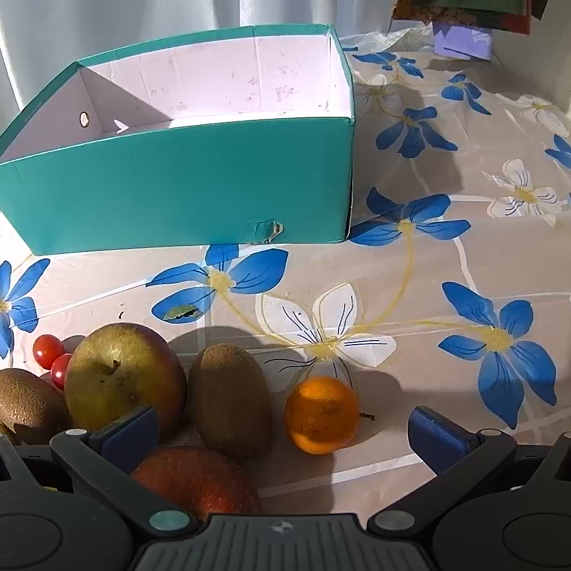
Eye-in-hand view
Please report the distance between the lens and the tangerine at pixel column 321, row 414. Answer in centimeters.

18.7

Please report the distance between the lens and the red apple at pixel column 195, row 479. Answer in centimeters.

15.7

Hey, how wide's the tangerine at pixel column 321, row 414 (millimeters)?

40

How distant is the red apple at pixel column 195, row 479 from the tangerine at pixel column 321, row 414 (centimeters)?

7.0

